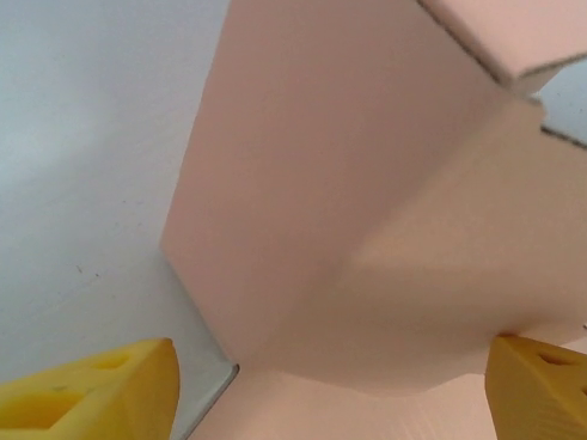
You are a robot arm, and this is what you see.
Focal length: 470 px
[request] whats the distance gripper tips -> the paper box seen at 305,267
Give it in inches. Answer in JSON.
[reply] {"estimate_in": 1.2}
